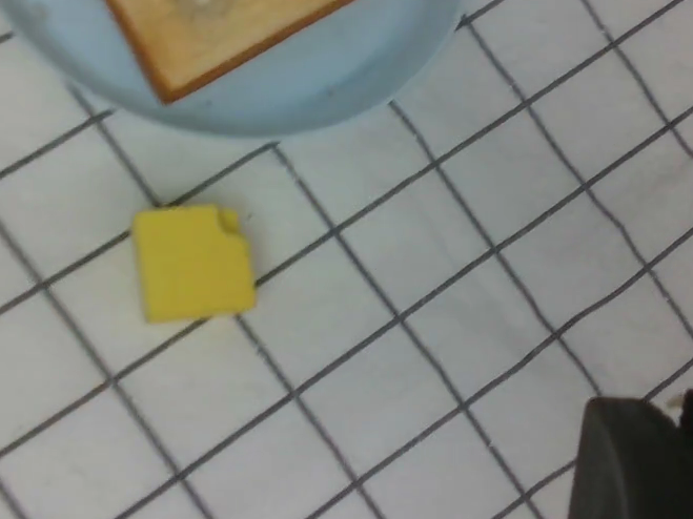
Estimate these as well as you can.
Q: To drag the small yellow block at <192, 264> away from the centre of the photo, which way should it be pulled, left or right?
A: left
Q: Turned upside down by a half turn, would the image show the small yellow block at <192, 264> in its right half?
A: yes
